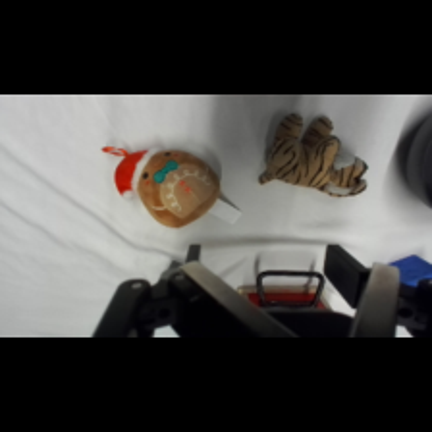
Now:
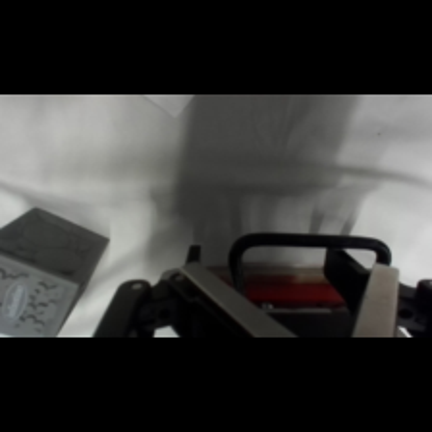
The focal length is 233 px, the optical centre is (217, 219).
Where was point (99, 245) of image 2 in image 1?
hidden
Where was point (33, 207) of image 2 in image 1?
[172, 259]
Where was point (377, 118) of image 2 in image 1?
[315, 219]
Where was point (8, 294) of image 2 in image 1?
hidden
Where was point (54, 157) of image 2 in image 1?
[184, 240]
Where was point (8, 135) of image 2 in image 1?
[168, 233]
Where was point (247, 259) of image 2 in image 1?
[264, 280]
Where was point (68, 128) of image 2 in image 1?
[190, 229]
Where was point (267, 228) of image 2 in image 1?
[272, 266]
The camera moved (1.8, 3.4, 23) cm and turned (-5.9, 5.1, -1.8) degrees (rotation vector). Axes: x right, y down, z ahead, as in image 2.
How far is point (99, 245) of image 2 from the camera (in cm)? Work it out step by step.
Same point in image 1: hidden, so can't triangulate
Estimated depth ~ 17.3 cm
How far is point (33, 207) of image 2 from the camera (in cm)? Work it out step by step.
Same point in image 1: (172, 259)
Lens distortion: small
Corrected for the turn = (172, 259) rotated by (5.9, -5.1, 1.8) degrees = (150, 233)
Shift in x = 150 - 33 = 117 px
Pixels from centre = 150 - 217 = -67 px
Depth = (focal length * move right - pixels from centre * move ahead) / shift = (233 * 1.8 - (-67) * 23) / 117 = (419.4 - (-1541)) / 117 = 1960.4 / 117 = 16.8 cm
